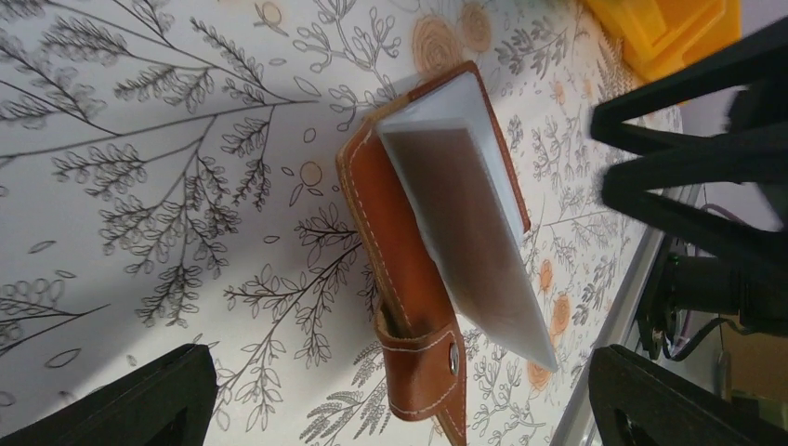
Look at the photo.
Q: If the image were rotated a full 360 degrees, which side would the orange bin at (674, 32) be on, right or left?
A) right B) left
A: A
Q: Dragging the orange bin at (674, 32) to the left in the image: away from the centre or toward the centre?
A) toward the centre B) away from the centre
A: A
